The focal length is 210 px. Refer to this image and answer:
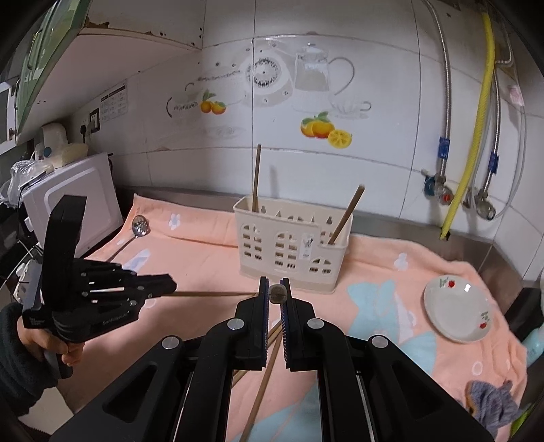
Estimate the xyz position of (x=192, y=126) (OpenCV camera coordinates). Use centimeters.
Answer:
(-18.4, -24.4, 42.0)

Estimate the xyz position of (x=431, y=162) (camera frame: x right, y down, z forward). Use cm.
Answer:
(32.0, -13.7, 31.1)

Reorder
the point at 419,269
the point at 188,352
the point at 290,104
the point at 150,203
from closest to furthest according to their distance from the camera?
the point at 188,352, the point at 290,104, the point at 419,269, the point at 150,203

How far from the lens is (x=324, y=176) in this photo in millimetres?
402

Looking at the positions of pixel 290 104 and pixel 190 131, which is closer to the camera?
pixel 290 104

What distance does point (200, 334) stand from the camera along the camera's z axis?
0.936 feet

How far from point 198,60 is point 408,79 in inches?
17.25

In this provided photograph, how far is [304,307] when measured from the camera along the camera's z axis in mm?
94

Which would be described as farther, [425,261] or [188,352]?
[425,261]

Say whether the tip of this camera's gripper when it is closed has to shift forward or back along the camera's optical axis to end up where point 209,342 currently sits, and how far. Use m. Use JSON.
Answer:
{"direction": "back", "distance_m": 0.065}

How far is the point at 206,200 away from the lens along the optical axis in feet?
1.56

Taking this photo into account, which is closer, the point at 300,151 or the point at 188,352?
the point at 188,352

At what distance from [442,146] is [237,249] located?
19.32 inches

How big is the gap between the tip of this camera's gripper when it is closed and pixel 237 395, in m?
0.20

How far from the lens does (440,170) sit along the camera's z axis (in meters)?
0.29

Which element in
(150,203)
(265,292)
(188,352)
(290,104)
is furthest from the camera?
(150,203)

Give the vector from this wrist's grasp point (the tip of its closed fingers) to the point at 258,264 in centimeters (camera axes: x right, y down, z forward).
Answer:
(-2.6, 2.5, 25.5)

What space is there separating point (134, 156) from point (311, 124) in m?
0.51

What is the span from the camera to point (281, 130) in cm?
37.9

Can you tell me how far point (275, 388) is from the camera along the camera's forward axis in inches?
8.55

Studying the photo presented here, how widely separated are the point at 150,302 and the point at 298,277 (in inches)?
11.05

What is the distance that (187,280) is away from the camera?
1.270 ft

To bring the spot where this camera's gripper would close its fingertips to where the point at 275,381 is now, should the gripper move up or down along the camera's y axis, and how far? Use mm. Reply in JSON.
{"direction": "down", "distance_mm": 163}

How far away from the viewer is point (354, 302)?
1.145 feet

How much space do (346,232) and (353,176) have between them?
0.406 ft

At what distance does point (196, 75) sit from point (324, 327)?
513 millimetres

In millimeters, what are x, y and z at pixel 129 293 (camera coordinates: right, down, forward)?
(-138, 60, 163)
